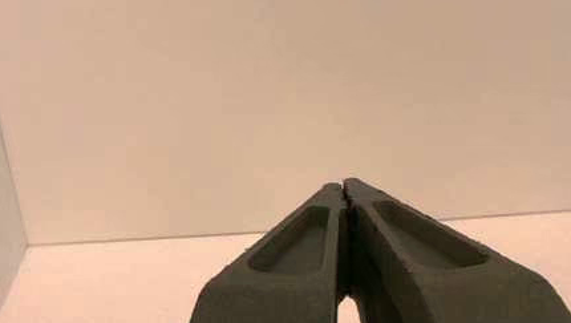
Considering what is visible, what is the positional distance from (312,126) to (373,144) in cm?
7.9

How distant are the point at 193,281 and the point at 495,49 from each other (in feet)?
1.438

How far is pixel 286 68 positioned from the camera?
626mm

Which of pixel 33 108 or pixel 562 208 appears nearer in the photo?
pixel 33 108

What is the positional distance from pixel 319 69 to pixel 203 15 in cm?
13.8

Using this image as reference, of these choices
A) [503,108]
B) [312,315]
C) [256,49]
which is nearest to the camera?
[312,315]

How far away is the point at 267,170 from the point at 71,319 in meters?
0.270

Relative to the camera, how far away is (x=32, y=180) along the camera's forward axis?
2.230 ft

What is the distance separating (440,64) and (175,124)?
30.5 cm

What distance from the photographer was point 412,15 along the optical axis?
0.603m

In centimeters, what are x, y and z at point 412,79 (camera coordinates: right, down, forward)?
(14.4, -9.4, 64.4)

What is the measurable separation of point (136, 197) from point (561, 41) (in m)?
0.528

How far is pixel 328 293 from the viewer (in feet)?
0.275

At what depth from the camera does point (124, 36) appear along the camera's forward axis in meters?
0.595

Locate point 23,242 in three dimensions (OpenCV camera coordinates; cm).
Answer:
(-31.6, 9.6, 71.6)

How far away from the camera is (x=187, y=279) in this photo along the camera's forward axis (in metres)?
0.694

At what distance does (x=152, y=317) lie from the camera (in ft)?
2.133

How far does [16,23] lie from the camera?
581 millimetres

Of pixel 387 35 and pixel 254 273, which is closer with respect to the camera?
pixel 254 273

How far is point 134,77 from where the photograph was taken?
2.037 ft

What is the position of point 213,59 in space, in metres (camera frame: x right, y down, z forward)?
(-0.077, -0.111, 0.614)

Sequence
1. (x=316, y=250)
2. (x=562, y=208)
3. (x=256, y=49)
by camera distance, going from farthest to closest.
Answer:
(x=562, y=208), (x=256, y=49), (x=316, y=250)
